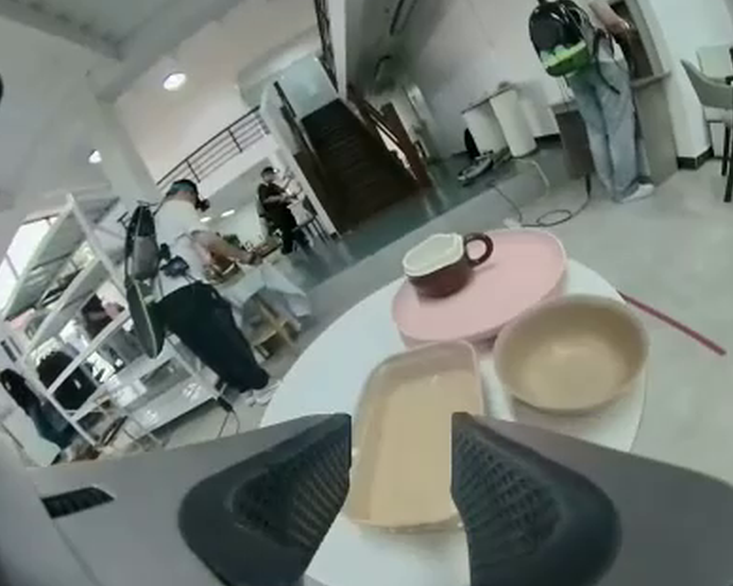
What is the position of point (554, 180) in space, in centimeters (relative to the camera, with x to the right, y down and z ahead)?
(176.1, -105.2, 224.0)

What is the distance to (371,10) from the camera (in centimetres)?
300.9

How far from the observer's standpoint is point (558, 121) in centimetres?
194.2

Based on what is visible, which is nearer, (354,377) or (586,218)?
(354,377)

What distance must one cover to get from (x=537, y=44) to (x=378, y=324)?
1912mm

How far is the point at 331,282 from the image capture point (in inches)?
102.63

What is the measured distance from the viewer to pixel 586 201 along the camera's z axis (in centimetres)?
179.7

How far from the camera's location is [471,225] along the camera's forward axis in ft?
7.919

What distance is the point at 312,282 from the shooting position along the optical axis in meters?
2.755

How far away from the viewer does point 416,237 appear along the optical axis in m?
2.454

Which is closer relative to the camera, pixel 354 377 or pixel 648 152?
pixel 354 377

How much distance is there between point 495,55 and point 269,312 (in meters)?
3.864

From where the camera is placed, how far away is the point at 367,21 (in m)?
3.316

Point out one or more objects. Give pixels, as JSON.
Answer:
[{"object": "container", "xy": [409, 447]}]

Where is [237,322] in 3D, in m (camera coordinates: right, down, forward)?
(-0.949, 0.220, 2.035)

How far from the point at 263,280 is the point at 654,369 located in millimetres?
2248

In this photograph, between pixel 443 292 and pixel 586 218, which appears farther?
pixel 586 218

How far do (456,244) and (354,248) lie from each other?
8.809 ft
